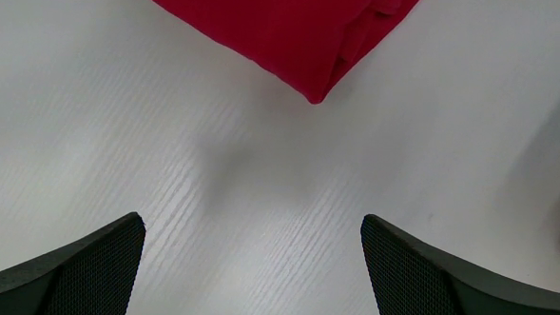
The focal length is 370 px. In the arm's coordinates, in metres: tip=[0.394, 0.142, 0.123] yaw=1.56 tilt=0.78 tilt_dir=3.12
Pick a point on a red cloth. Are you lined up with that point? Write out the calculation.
Red cloth: pixel (305, 11)
Spot straight below the gripper: (252, 188)
Offset right in the image ~ 0.029 m
Offset up in the image ~ 0.101 m
Image right, in the arm's axes = (cos(yaw), sin(yaw)) = (cos(1.56), sin(1.56)) = (0.011, 1.000)
Image up, in the arm's axes = (-sin(yaw), cos(yaw)) = (-1.000, 0.011)
Move = offset right * image right + offset up * image up = 0.029 * (0.011, 1.000) + 0.101 * (-1.000, 0.011) = (-0.101, 0.030) m
New position = tip + move = (0.394, 0.142) + (-0.101, 0.030) = (0.293, 0.172) m
Distance to move = sqrt((-0.101)**2 + 0.030**2) = 0.105 m
Lined up (within 0.02 m)? 0.105 >= 0.02, so no
